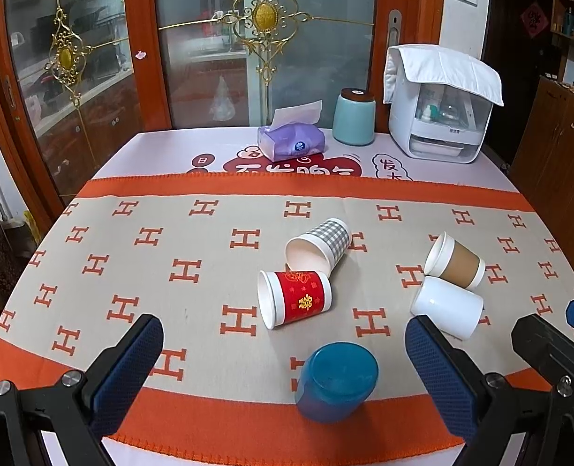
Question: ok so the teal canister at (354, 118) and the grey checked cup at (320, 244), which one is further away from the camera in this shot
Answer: The teal canister.

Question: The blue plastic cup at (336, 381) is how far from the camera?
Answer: 21.4 cm.

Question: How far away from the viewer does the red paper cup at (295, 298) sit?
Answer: 32.6 cm.

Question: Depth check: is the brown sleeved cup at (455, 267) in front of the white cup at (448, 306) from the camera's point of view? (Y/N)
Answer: N.

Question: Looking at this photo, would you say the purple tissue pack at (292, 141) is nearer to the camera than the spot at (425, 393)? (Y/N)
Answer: N.

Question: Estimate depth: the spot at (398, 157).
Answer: 70.4 cm.

